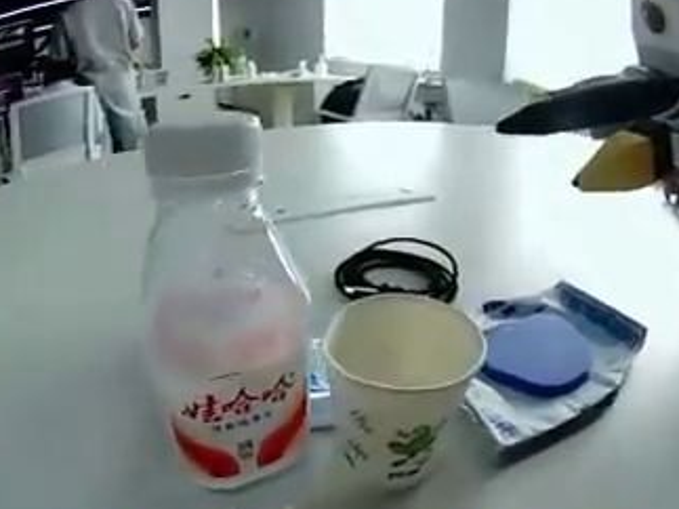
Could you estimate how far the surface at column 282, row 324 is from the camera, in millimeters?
125

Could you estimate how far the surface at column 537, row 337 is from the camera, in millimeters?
312

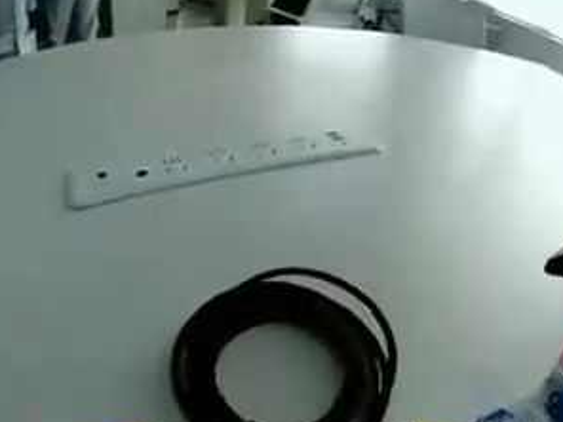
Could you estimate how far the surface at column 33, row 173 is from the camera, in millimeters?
306

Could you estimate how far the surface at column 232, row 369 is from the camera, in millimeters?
186

